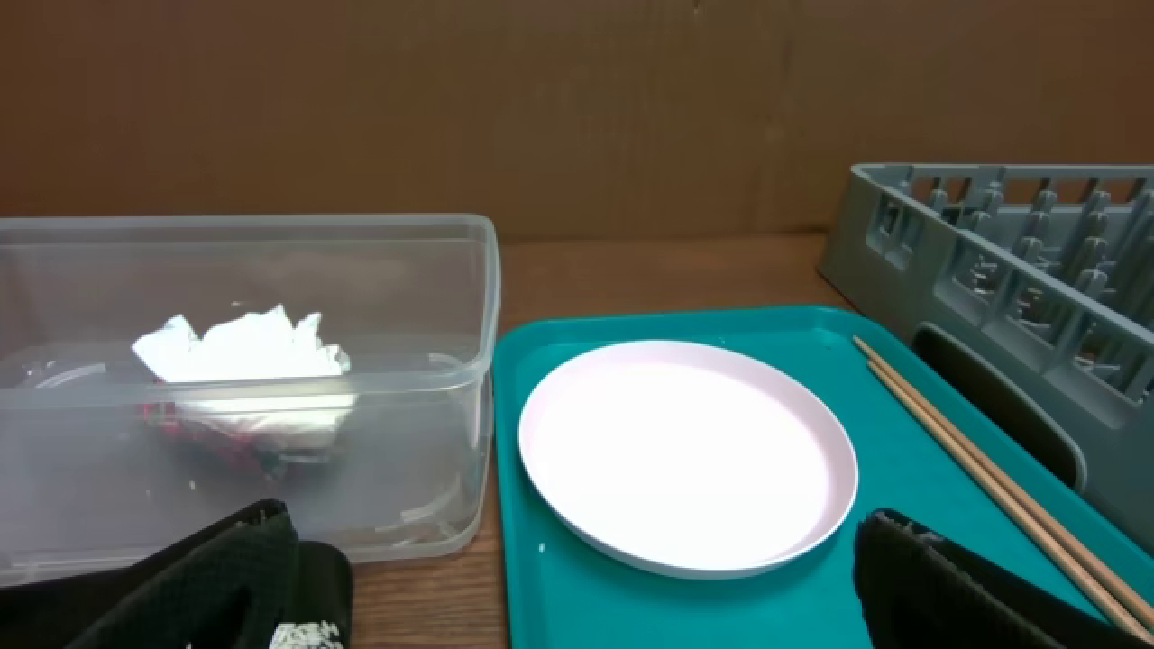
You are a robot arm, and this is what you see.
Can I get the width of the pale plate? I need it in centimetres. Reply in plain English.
Best guess: 18.2 cm.
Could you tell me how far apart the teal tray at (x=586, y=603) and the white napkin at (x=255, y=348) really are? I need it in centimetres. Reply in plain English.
It comes to 22.6 cm.
